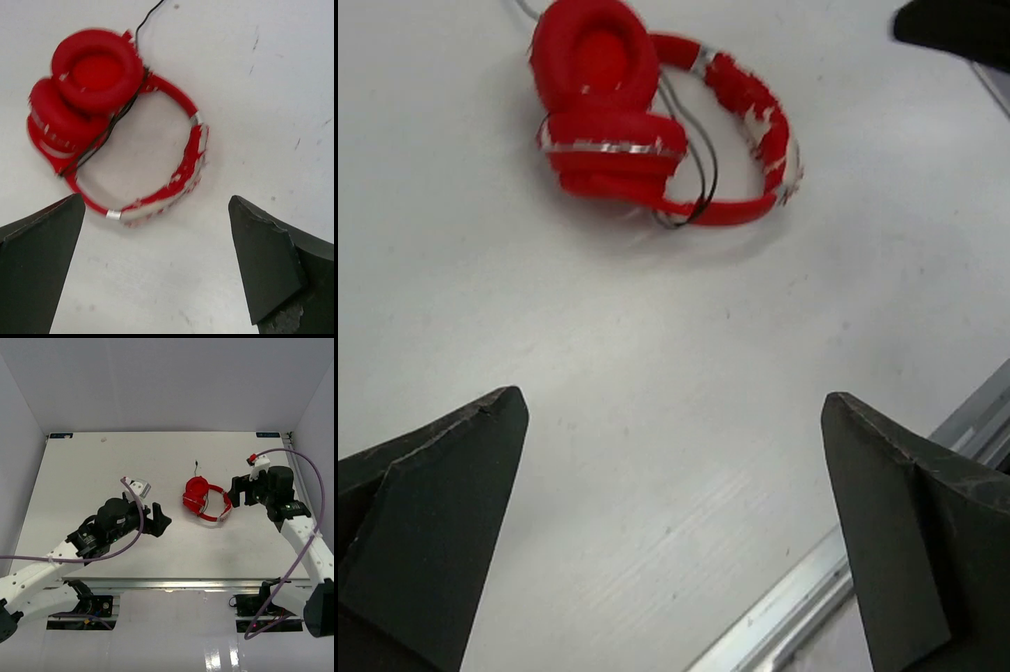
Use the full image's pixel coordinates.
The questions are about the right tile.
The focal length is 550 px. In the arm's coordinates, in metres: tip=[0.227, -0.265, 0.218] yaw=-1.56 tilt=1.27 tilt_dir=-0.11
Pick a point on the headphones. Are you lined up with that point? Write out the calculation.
Headphones: at (606, 126)
Going straight down, the gripper lands at: (566, 480)
Gap right in the picture ≈ -0.005 m, after correcting for the viewing angle (in raw pixels, the point is right of the landing spot)
Gap up in the picture ≈ 0.190 m
Picture right, in the arm's axes = (cos(yaw), sin(yaw)) = (cos(-1.56), sin(-1.56)) = (0.011, -1.000)
Picture up, in the arm's axes = (-sin(yaw), cos(yaw)) = (1.000, 0.011)
Move = gap right × picture right + gap up × picture up = -0.005 × (0.011, -1.000) + 0.190 × (1.000, 0.011) = (0.190, 0.007) m
Target = tip + move = (0.227, -0.265) + (0.190, 0.007) = (0.417, -0.258) m
Length of the move = √(0.190² + 0.007²) = 0.190 m
Lined up (within 0.02 m)? 0.190 ≥ 0.02, so no
